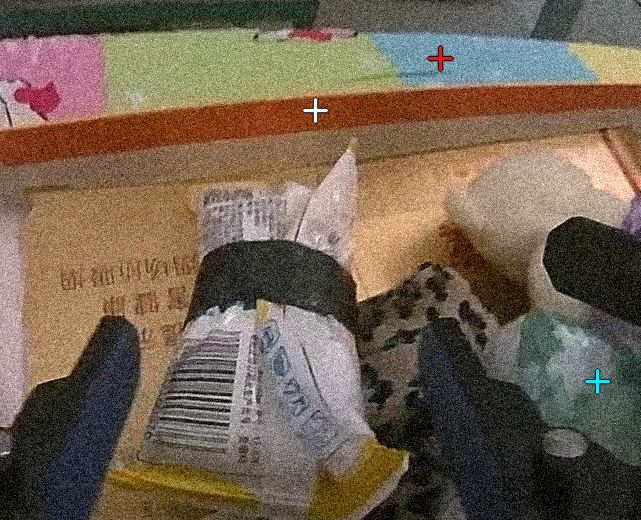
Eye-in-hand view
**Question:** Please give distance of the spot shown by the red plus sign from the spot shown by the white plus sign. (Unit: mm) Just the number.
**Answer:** 113

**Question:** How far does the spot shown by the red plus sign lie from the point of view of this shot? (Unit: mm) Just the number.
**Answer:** 269

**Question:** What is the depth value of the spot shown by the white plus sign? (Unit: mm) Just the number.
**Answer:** 186

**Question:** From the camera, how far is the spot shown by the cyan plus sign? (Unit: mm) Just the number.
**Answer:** 109

